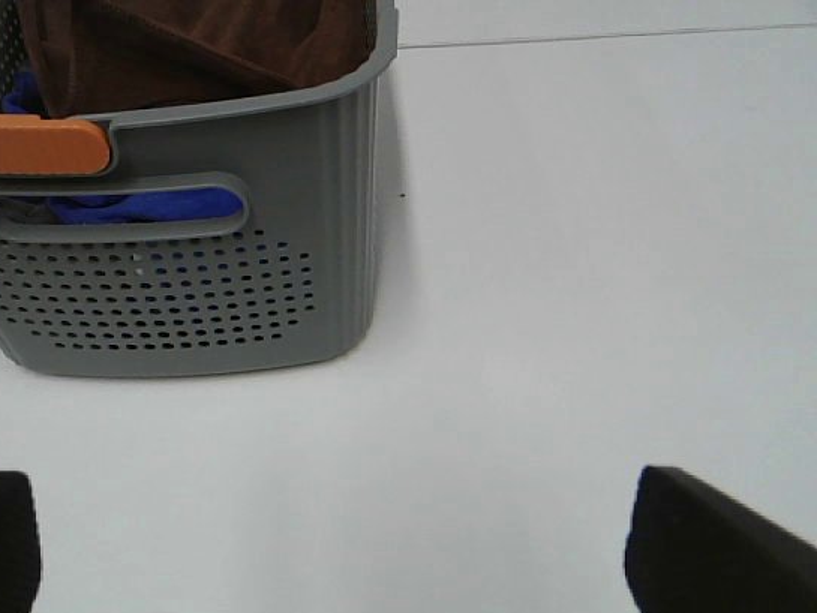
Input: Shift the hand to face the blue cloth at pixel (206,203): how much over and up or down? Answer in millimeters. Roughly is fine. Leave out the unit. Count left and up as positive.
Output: [59, 1]
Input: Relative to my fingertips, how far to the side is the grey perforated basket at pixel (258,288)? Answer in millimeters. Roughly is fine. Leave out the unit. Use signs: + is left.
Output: 37
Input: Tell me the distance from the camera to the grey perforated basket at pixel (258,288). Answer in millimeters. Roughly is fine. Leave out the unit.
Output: 396
